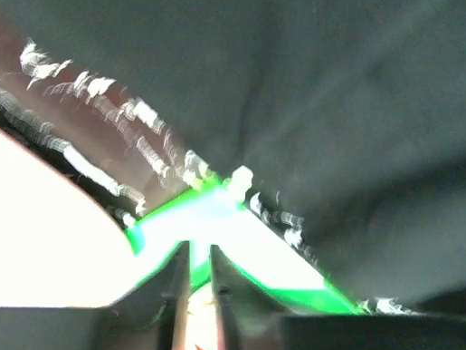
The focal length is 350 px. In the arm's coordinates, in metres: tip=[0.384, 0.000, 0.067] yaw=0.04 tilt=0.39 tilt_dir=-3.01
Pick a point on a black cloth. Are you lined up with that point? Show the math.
Black cloth: at (347, 90)
Spot straight below the gripper: (246, 153)
Gap right in the image ≈ 0.037 m
Gap up in the image ≈ 0.049 m
Image right, in the arm's axes = (cos(yaw), sin(yaw)) = (cos(0.04), sin(0.04)) = (0.999, 0.040)
Image up, in the arm's axes = (-sin(yaw), cos(yaw)) = (-0.040, 0.999)
Move = gap right × image right + gap up × image up = 0.037 × (0.999, 0.040) + 0.049 × (-0.040, 0.999) = (0.035, 0.050) m
Target = tip + move = (0.384, 0.000) + (0.035, 0.050) = (0.419, 0.050) m
Distance to move = √(0.035² + 0.050²) = 0.061 m
Lined up (within 0.02 m)? 0.061 ≥ 0.02, so no
